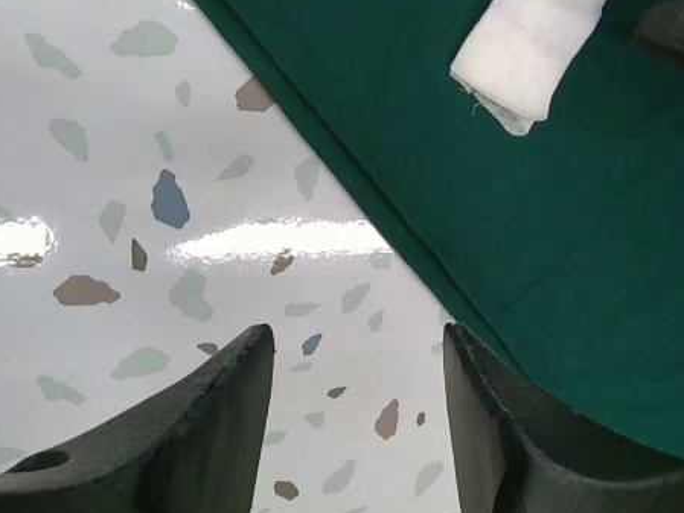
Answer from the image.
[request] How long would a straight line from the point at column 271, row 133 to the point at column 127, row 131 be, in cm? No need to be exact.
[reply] 5 centimetres.
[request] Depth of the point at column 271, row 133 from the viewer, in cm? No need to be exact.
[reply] 22 centimetres.
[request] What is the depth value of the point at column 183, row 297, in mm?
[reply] 234 millimetres.
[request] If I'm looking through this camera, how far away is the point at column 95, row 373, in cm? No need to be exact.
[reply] 23 centimetres.
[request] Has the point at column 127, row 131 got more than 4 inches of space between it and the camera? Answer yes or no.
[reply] Yes.
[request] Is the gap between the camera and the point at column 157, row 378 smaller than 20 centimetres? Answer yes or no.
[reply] No.
